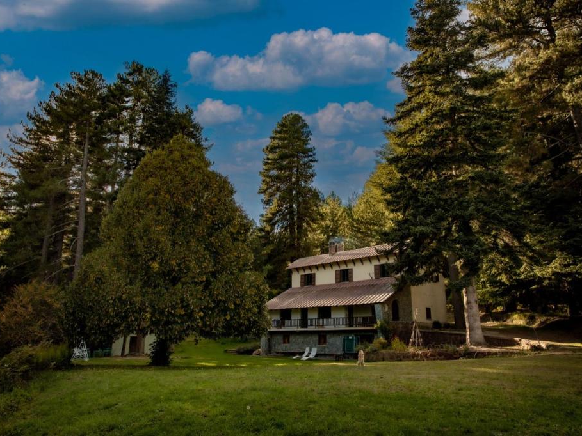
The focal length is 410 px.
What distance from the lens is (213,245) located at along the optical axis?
19.9 meters

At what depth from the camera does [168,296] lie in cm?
1789

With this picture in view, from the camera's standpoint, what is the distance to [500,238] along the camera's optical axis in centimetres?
2316

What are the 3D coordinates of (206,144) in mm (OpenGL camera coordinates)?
(-8220, 7199, -39924)

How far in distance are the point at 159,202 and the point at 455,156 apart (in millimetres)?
17070

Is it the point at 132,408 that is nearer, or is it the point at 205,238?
the point at 132,408

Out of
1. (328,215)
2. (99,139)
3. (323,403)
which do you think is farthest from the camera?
(328,215)

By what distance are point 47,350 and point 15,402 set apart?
4971 millimetres

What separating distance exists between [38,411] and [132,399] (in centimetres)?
299

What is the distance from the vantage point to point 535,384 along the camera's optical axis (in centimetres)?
1099

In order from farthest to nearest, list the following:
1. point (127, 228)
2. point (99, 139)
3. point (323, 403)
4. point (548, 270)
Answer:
point (99, 139) > point (548, 270) > point (127, 228) > point (323, 403)

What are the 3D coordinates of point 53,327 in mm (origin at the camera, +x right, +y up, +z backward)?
(-15964, -7385, -27739)

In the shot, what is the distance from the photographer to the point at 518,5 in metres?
25.9

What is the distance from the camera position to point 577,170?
29.5 metres

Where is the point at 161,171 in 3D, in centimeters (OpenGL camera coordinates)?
(-639, 229, -2031)

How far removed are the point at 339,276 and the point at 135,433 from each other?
30787 millimetres

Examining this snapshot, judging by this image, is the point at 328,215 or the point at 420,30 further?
the point at 328,215

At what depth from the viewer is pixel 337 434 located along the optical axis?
316 inches

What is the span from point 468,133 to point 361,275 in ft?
55.7

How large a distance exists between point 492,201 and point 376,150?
23.4 meters

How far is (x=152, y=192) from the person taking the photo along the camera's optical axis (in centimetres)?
1999

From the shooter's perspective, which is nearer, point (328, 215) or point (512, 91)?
point (512, 91)

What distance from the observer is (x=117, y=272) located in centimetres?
1893
